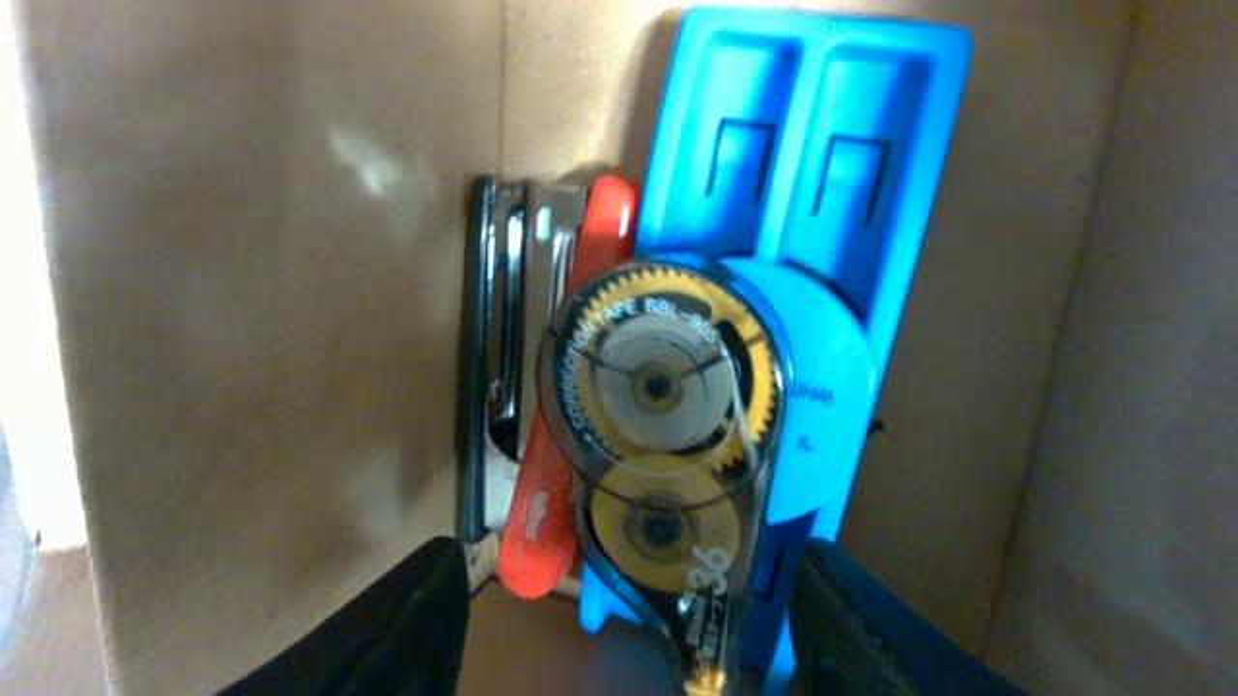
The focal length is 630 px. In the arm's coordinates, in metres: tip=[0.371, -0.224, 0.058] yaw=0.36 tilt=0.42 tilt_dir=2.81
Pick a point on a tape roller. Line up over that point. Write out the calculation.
Tape roller: at (668, 445)
Going straight down, the gripper lands at: (658, 508)
Offset right in the image ≈ 0.001 m
Offset up in the image ≈ 0.012 m
Image right, in the arm's axes = (cos(yaw), sin(yaw)) = (cos(0.36), sin(0.36)) = (0.936, 0.352)
Image up, in the arm's axes = (-sin(yaw), cos(yaw)) = (-0.352, 0.936)
Move = offset right × image right + offset up × image up = 0.001 × (0.936, 0.352) + 0.012 × (-0.352, 0.936) = (-0.003, 0.012) m
Goal = tip + move = (0.371, -0.224) + (-0.003, 0.012) = (0.368, -0.212) m
Length of the move = √((-0.003)² + 0.012²) = 0.012 m
Lined up before moving (within 0.02 m)? 0.012 < 0.02, so yes
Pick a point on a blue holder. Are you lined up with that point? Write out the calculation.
Blue holder: at (832, 116)
Going straight down, the gripper lands at: (658, 508)
Offset right in the image ≈ 0.026 m
Offset up in the image ≈ 0.071 m
Image right, in the arm's axes = (cos(yaw), sin(yaw)) = (cos(0.36), sin(0.36)) = (0.936, 0.352)
Image up, in the arm's axes = (-sin(yaw), cos(yaw)) = (-0.352, 0.936)
Move = offset right × image right + offset up × image up = 0.026 × (0.936, 0.352) + 0.071 × (-0.352, 0.936) = (-0.001, 0.076) m
Goal = tip + move = (0.371, -0.224) + (-0.001, 0.076) = (0.370, -0.148) m
Length of the move = √((-0.001)² + 0.076²) = 0.076 m
Lined up (within 0.02 m)? 0.076 ≥ 0.02, so no
